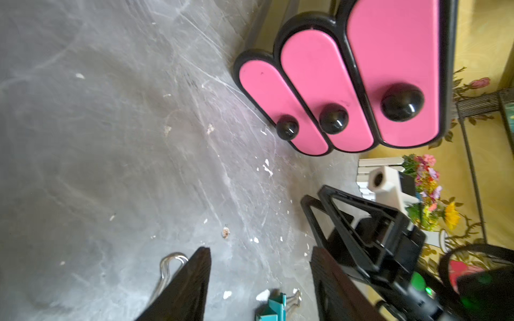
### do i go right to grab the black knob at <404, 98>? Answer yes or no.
yes

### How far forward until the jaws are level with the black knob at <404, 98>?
It's 0.089 meters.

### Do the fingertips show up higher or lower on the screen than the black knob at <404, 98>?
The fingertips are lower in the photo.

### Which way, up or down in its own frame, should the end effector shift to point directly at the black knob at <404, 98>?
Move up.

